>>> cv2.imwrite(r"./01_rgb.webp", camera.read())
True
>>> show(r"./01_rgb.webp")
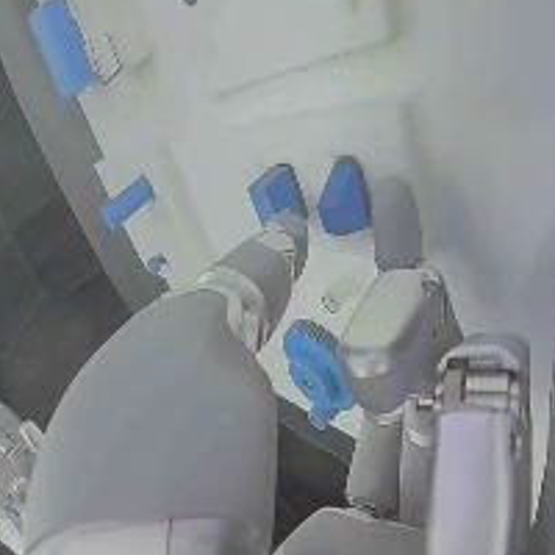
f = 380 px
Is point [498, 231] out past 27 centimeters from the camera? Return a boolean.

False

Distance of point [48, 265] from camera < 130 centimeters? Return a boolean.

True

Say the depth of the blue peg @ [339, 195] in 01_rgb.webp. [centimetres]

Approximately 13.2 centimeters.

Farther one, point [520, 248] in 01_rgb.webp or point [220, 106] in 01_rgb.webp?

Farther: point [220, 106] in 01_rgb.webp

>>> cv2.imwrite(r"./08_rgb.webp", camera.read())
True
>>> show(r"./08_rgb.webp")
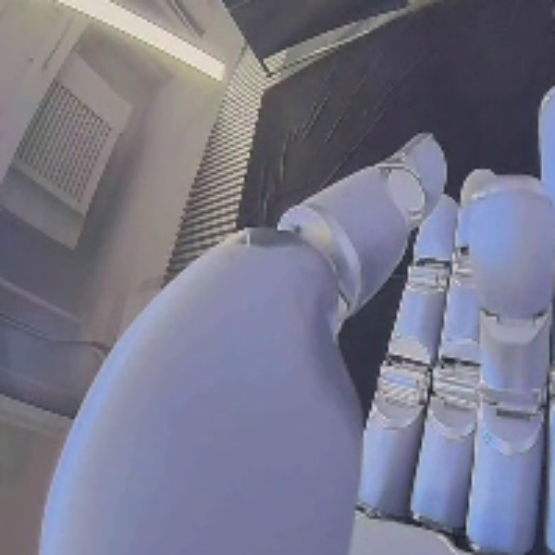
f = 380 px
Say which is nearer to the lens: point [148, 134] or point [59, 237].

That would be point [59, 237].

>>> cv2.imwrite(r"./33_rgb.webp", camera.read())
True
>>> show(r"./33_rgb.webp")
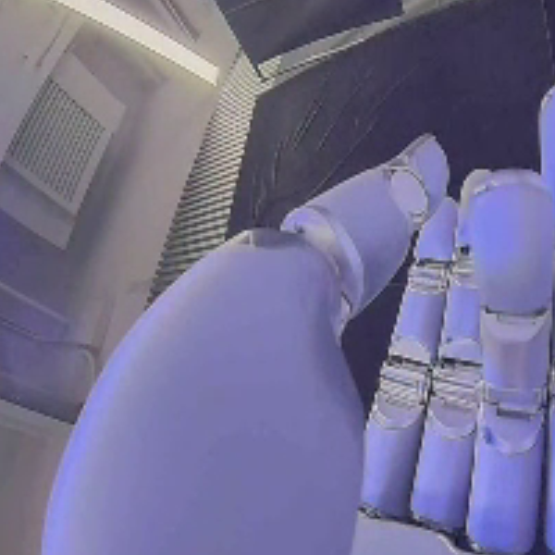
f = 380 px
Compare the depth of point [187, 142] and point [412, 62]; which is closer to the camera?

Point [412, 62] is the nearer one.

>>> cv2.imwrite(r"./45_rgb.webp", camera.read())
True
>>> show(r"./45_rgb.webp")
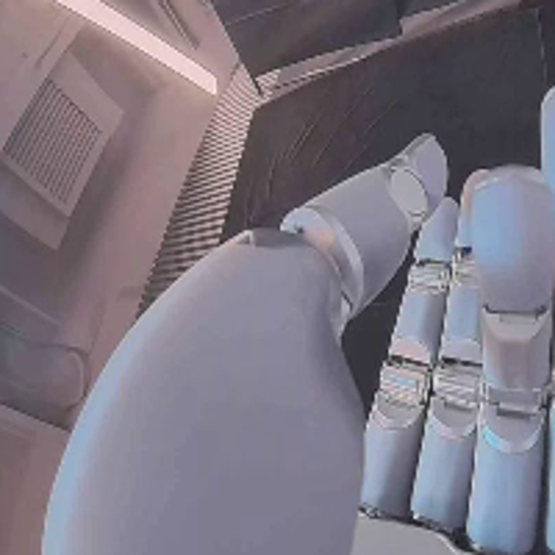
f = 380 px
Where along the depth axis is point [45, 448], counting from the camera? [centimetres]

That's 131.4 centimeters.

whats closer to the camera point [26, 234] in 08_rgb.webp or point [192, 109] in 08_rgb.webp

It's point [26, 234] in 08_rgb.webp.

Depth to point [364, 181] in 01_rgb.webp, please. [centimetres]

Looks like 13.6 centimeters.

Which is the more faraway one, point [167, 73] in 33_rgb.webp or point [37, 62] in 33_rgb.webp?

Point [167, 73] in 33_rgb.webp is the more distant one.

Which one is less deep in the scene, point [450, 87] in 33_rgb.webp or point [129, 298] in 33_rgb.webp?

Point [450, 87] in 33_rgb.webp, I think.

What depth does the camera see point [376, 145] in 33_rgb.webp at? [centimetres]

I'd say 94.2 centimeters.

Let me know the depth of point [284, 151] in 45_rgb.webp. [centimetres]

About 121.2 centimeters.

